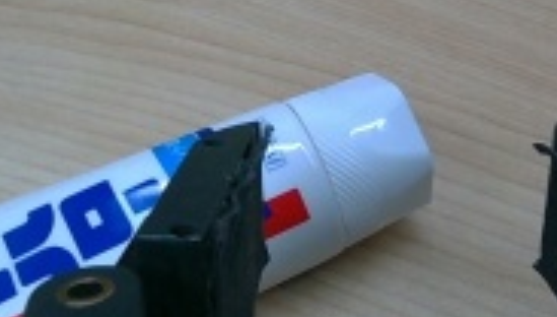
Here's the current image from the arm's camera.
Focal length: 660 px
1. If I'm looking through this camera, how far away is point (117, 10)? No need to be exact. Reply in plain English.
The photo places point (117, 10) at a depth of 23 cm.
2. Find the distance between point (269, 312) and point (129, 16). No need to be exact. Reply in plain English.
The estimated distance from point (129, 16) to point (269, 312) is 12 cm.
3. Which object lies further away from the lens, point (269, 312) or point (473, 80)? Reply in plain English.
As for point (269, 312) and point (473, 80), the farther away is point (473, 80).
4. What's the spatial distance between point (117, 10) and point (278, 138)? No need to be exact. Reply in plain English.
The estimated distance from point (278, 138) to point (117, 10) is 11 cm.
5. Which sits in front relative to the camera, point (129, 16) or point (278, 138)? Reply in plain English.
Looking at point (129, 16) and point (278, 138), what sits nearer the lens is point (278, 138).
6. depth from camera for point (348, 126)
No need to be exact. Reply in plain English.
Point (348, 126) lies at roughly 15 cm from the camera.
7. Depth estimate for point (1, 35), please. No need to be exact. Reply in plain English.
Judging by eye, point (1, 35) is 23 cm from the camera.
8. I want to know how far point (348, 126) is from point (473, 80). No need to be exact. Reply in plain English.
distance from point (348, 126) to point (473, 80) is roughly 8 cm
